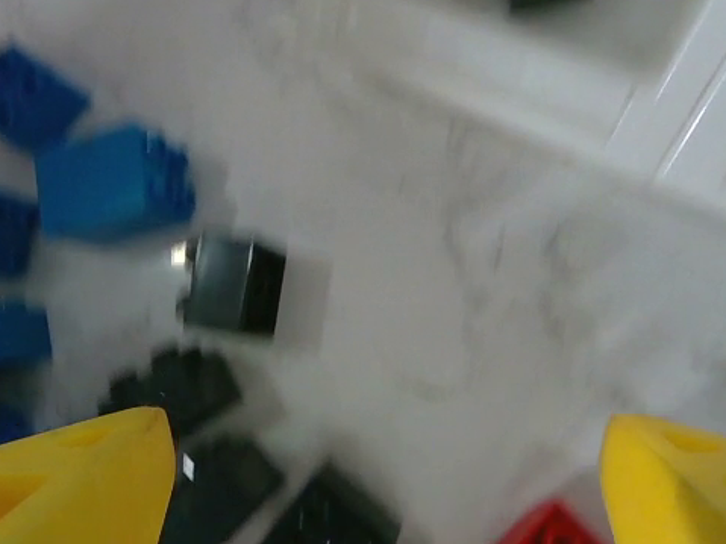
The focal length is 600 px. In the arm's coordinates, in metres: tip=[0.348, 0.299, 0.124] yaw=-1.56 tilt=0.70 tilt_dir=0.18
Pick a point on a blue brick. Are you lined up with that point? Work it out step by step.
Blue brick: pixel (115, 185)
Going straight down, the gripper lands at: (434, 404)
Offset right in the image ~ -0.101 m
Offset up in the image ~ 0.068 m
Image right, in the arm's axes = (cos(yaw), sin(yaw)) = (cos(-1.56), sin(-1.56)) = (0.011, -1.000)
Image up, in the arm's axes = (-sin(yaw), cos(yaw)) = (1.000, 0.011)
Move = offset right * image right + offset up * image up = -0.101 * (0.011, -1.000) + 0.068 * (1.000, 0.011) = (0.067, 0.102) m
Target = tip + move = (0.348, 0.299) + (0.067, 0.102) = (0.415, 0.401) m
Length of the move = sqrt(0.067**2 + 0.102**2) = 0.122 m
Lined up (within 0.02 m)? 0.122 >= 0.02, so no
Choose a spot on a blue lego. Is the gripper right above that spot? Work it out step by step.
Blue lego: pixel (25, 100)
Going straight down, the gripper lands at: (434, 404)
Offset right in the image ~ -0.147 m
Offset up in the image ~ 0.105 m
Image right, in the arm's axes = (cos(yaw), sin(yaw)) = (cos(-1.56), sin(-1.56)) = (0.011, -1.000)
Image up, in the arm's axes = (-sin(yaw), cos(yaw)) = (1.000, 0.011)
Move = offset right * image right + offset up * image up = -0.147 * (0.011, -1.000) + 0.105 * (1.000, 0.011) = (0.103, 0.148) m
Target = tip + move = (0.348, 0.299) + (0.103, 0.148) = (0.451, 0.447) m
Length of the move = sqrt(0.103**2 + 0.148**2) = 0.180 m
Lined up (within 0.02 m)? 0.180 >= 0.02, so no
